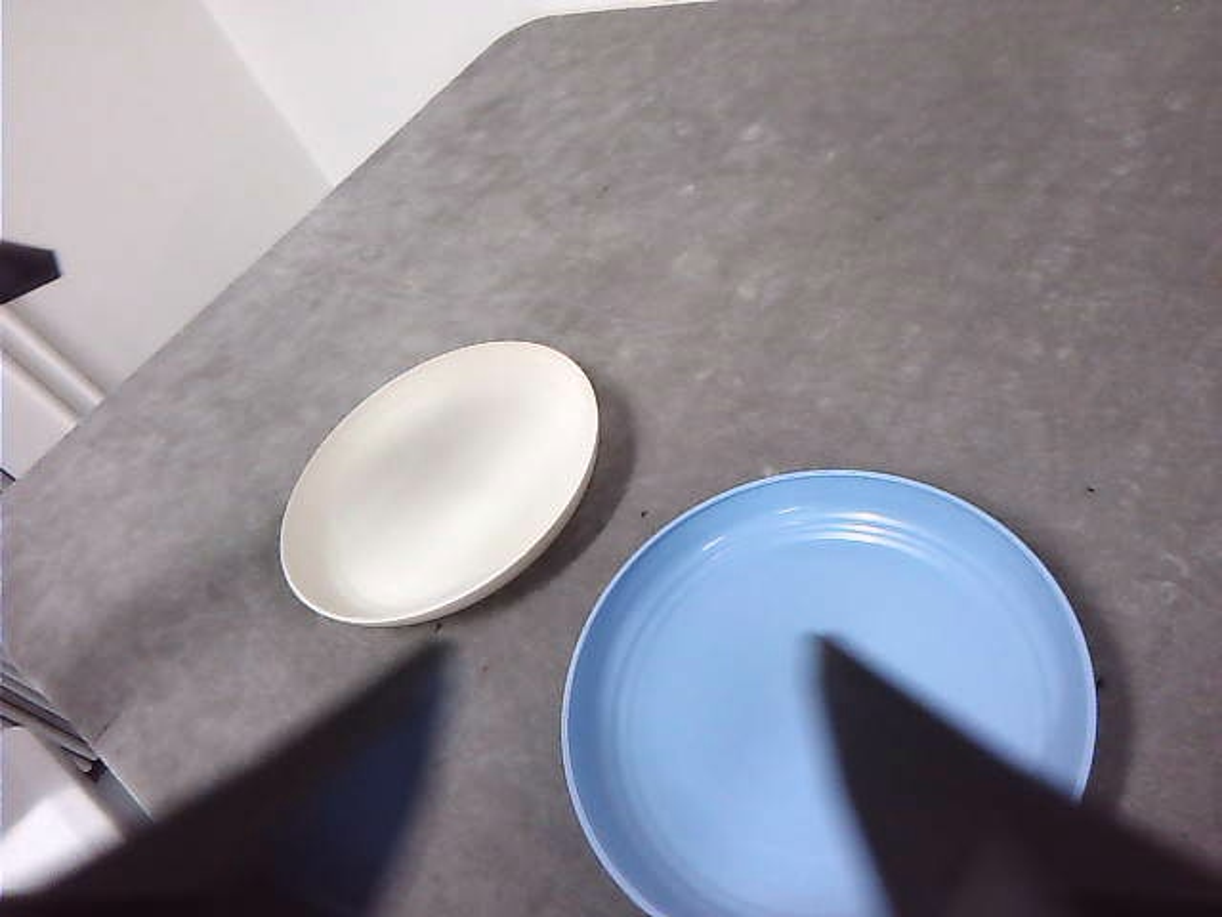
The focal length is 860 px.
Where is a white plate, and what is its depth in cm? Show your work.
Location: (443, 486)
Edge pixels: (292, 585), (591, 386)
Apparent span = sqrt((591 - 292)^2 + (585 - 386)^2) = 359 px
Actual span: about 19.5 cm
Depth = focal length * actual span / apparent span = 860 * 19.5 / 359 = 46.7 cm
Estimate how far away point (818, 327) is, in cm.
48.1
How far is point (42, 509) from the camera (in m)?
0.660
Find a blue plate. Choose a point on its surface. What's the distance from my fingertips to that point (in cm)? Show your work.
Where the fingertips would meet: at (633, 663), depth: about 12.3 cm
Blue plate: at (701, 772), depth: about 34.3 cm
Forward = object depth - fingertip depth = 34.3 - 12.3 = 22.0 cm
Right of the fingertips: about 2.9 cm
Down from the fingertips: about 9.6 cm
Straight-line distance = sqrt(forward^2 + right^2 + down^2) = sqrt(22.0^2 + 2.9^2 + 9.6^2) = 24.2 cm
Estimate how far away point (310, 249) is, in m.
0.774
